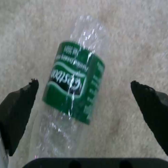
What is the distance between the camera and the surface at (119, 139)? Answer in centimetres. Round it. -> About 17 cm
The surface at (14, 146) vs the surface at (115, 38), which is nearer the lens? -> The surface at (14, 146)
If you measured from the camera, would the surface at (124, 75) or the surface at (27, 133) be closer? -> The surface at (27, 133)
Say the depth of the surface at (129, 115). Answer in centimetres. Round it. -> About 18 cm
